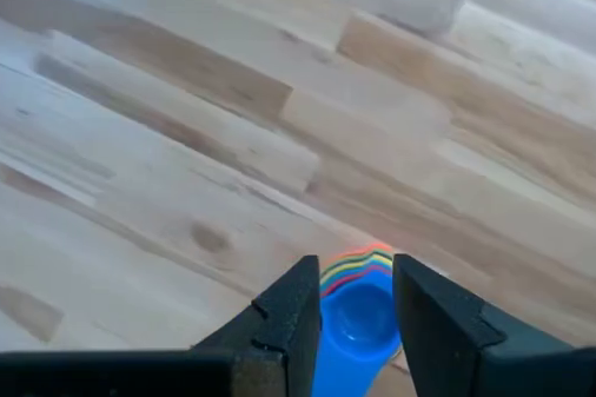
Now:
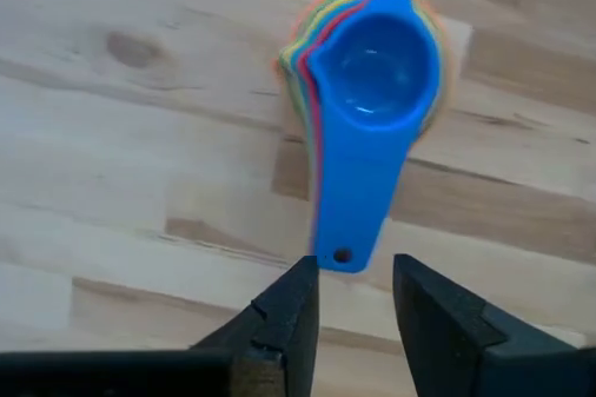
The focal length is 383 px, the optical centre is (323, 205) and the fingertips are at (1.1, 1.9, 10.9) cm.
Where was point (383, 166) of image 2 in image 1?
[359, 380]
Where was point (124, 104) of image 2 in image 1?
[190, 272]
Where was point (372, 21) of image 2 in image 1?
[363, 288]
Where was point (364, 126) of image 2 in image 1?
[349, 353]
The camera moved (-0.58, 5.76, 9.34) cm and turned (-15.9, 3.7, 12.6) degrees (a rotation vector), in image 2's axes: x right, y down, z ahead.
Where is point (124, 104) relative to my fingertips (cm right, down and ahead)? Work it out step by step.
Same point in image 1: (190, 272)
Lens distortion: small
With the camera's turn undone = (190, 272) rotated by (15.9, -3.7, -12.6) degrees = (171, 196)
Disparity in y = 196 - 104 = 92 px
Pixels from centre = 196 - 205 = -9 px
Depth = (focal length · move down - pixels from centre · move ahead) / disparity = (383 · 5.76 - (-9) · 9.34) / 92 = (2206.08 - (-84.06)) / 92 = 2290.14 / 92 = 24.9 cm
Right of the camera ≈ -13.1 cm
Down from the camera ≈ -6.6 cm
Offset = (right, down, depth) - fingertips = (-13.1, -6.6, 24.9) - (1.1, 1.9, 10.9) = (-14.2, -8.5, 14.0) cm
Between the fingers? no
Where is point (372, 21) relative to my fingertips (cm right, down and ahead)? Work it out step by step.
Same point in image 1: (363, 288)
Lens distortion: small
With the camera's turn undone = (363, 288) rotated by (15.9, -3.7, -12.6) degrees = (343, 173)
Disparity in y = 173 - 21 = 152 px
Pixels from centre = 173 - 205 = -32 px
Depth = (focal length · move down - pixels from centre · move ahead) / disparity = (383 · 5.76 - (-32) · 9.34) / 152 = (2206.08 - (-298.88)) / 152 = 2504.96 / 152 = 16.5 cm
Right of the camera = (x - centre x) · depth / focal length = (372 - 323) · 16.5 / 383 = 2.1 cm
Down from the camera = (y - centre y) · depth / focal length = (21 - 205) · 16.5 / 383 = -7.9 cm
Offset = (right, down, depth) - fingertips = (2.1, -7.9, 16.5) - (1.1, 1.9, 10.9) = (1.0, -9.8, 5.6) cm
Between the fingers? no
